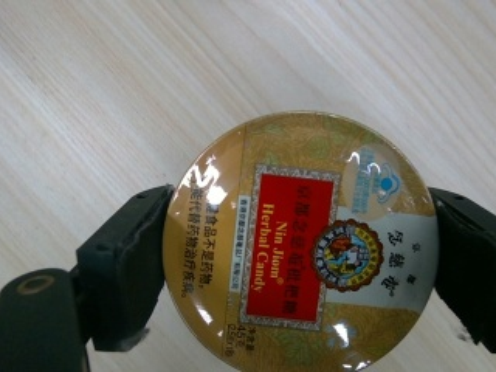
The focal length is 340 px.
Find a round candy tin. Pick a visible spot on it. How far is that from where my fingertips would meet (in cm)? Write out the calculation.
Where the fingertips would meet: pixel (292, 205), depth ~ 11.2 cm
Round candy tin: pixel (301, 230), depth ~ 6.9 cm
Forward = object depth - fingertip depth = 6.9 - 11.2 = -4.3 cm
Right of the fingertips ~ -0.2 cm
Down from the fingertips ~ 0.3 cm
Distance = sqrt(forward**2 + right**2 + down**2) = sqrt((-4.3)**2 + (-0.2)**2 + 0.3**2) = 4.3 cm
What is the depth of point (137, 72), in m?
0.177
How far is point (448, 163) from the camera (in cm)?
18.9
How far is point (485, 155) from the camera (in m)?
0.191
